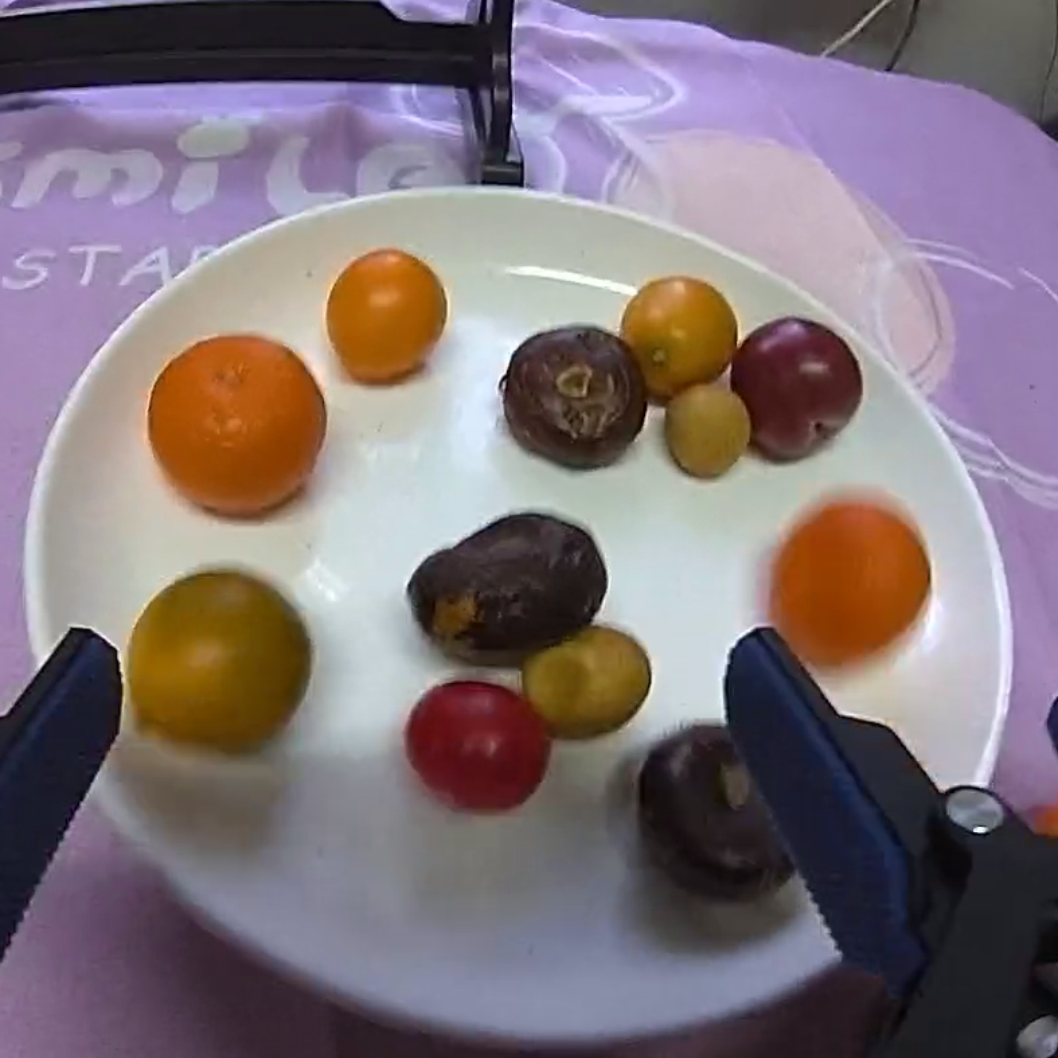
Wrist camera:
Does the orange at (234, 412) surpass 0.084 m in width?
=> nope
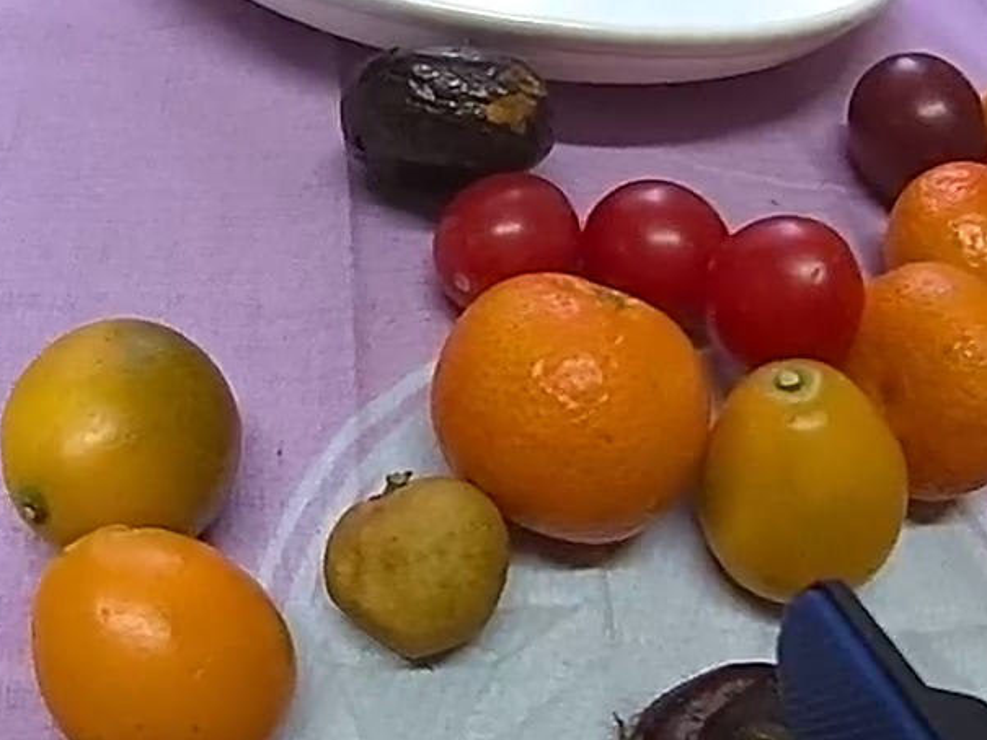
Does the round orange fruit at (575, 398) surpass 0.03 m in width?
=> yep
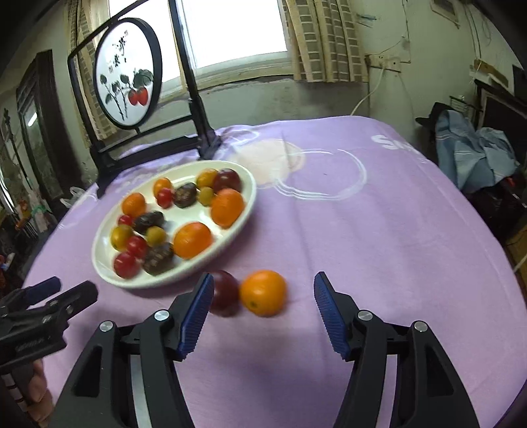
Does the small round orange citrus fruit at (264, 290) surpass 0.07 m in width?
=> nope
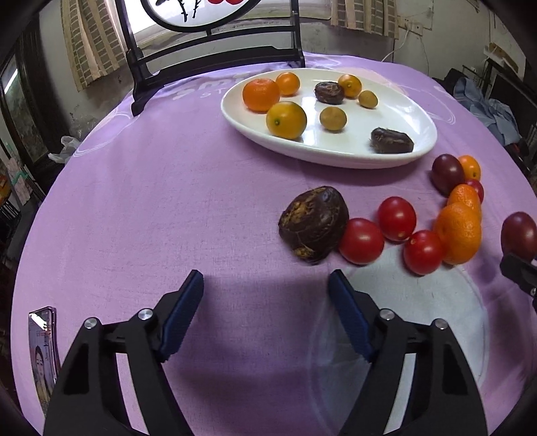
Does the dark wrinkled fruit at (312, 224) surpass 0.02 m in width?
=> yep
